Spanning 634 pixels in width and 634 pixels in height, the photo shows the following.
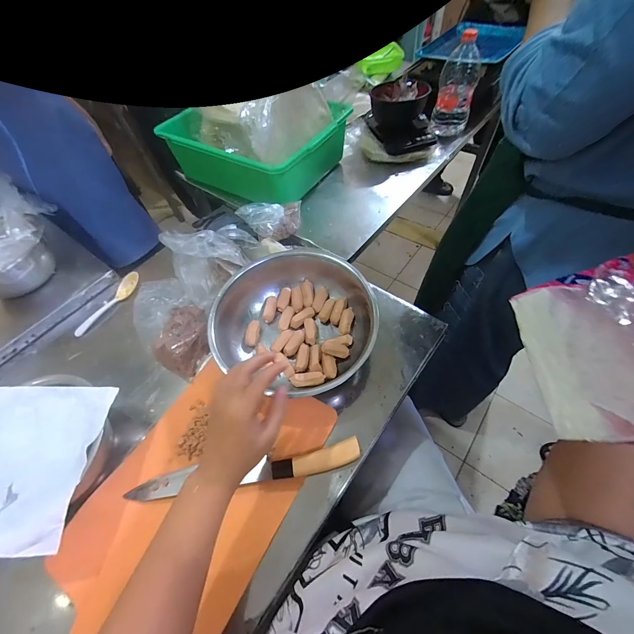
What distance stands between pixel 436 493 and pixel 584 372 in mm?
411

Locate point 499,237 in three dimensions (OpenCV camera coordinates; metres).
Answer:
(0.300, -0.131, 0.483)

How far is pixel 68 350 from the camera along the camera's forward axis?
21.53 inches

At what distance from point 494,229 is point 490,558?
0.462 m

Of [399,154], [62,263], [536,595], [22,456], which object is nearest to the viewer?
[536,595]

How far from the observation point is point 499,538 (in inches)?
8.78

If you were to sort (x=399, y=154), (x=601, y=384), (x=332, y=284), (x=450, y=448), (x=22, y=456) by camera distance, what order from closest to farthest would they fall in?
(x=601, y=384) < (x=22, y=456) < (x=332, y=284) < (x=399, y=154) < (x=450, y=448)

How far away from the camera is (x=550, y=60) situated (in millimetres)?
282

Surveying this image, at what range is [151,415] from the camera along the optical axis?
18.61 inches

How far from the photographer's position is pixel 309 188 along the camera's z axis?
0.702 metres

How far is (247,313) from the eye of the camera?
0.537m

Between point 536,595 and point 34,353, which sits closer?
point 536,595

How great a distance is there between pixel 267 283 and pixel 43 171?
0.740 metres

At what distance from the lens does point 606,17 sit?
236mm

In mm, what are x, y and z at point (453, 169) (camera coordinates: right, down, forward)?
(819, -885, 1754)

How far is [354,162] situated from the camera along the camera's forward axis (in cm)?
76.3

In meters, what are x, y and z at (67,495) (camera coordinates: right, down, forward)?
(-0.289, 0.206, 0.339)

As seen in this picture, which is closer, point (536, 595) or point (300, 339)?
point (536, 595)

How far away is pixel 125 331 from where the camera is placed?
1.841 ft

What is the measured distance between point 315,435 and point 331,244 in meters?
0.372

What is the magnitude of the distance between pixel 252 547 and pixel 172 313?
1.236 ft

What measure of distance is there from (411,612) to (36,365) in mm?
713

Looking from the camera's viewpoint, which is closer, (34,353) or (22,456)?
(22,456)
